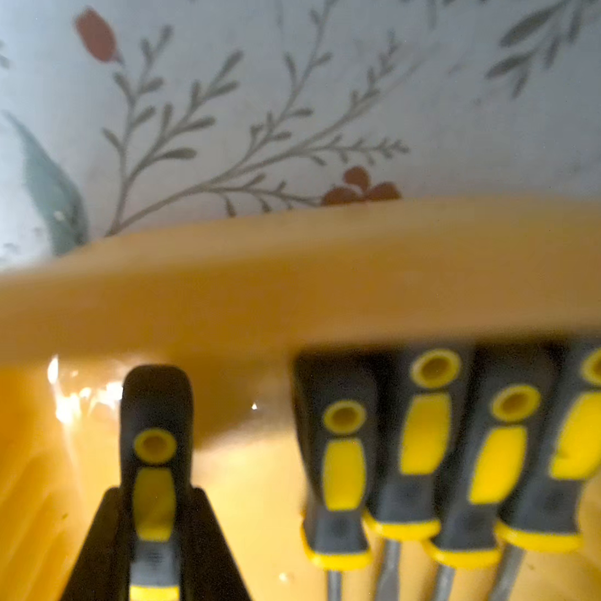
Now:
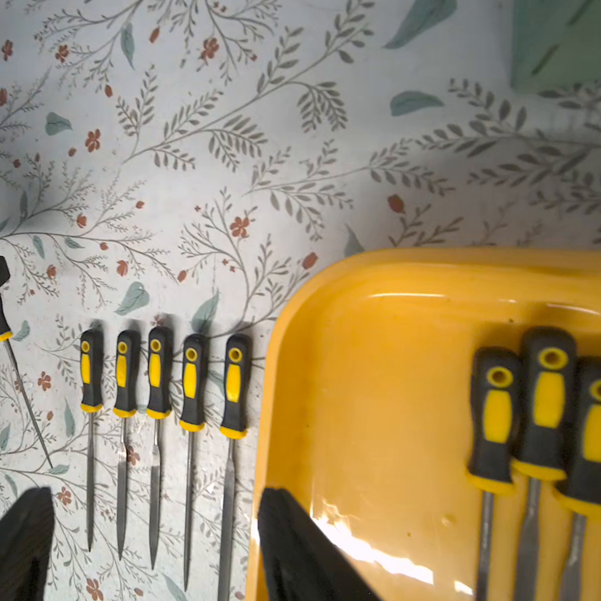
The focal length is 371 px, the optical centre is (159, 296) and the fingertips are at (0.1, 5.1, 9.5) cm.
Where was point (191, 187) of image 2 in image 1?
out of view
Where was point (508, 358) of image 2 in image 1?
[361, 375]
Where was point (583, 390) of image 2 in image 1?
[480, 409]
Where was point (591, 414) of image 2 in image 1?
[488, 442]
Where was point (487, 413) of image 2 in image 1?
[328, 476]
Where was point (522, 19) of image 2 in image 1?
out of view
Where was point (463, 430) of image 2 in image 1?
[298, 476]
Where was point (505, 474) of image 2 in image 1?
[357, 540]
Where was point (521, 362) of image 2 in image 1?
[382, 378]
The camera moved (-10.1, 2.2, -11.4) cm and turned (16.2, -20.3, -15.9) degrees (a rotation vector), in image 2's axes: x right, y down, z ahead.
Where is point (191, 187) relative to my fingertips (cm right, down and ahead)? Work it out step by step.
In image 1: out of view, so can't triangulate
Depth ~ 26.0 cm
Right of the camera ~ 2.3 cm
Down from the camera ~ -7.1 cm
Offset = (right, down, depth) - fingertips = (2.3, -7.1, 26.0) - (0.1, 5.1, 9.5) = (2.2, -12.2, 16.5) cm
Is that point where the fingertips would close? no
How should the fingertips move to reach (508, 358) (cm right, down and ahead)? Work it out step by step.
In image 1: (361, 375)
Lens distortion: small
Corrected for the turn = (361, 375) rotated by (-16.2, 20.3, 15.9) degrees = (573, 658)
Parallax in y = 658 - 358 = 300 px
Pixels from centre = 658 - 296 = 362 px
Depth = (focal length * move down - pixels from centre * move ahead) / parallax = (371 * 2.2 - 362 * (-11.4)) / 300 = (816.2 - (-4126.8)) / 300 = 4943 / 300 = 16.5 cm
Right of the camera ~ 15.6 cm
Down from the camera ~ 2.6 cm
Offset = (right, down, depth) - fingertips = (15.6, 2.6, 16.5) - (0.1, 5.1, 9.5) = (15.5, -2.5, 7.0) cm
Is that point where the fingertips would close? no
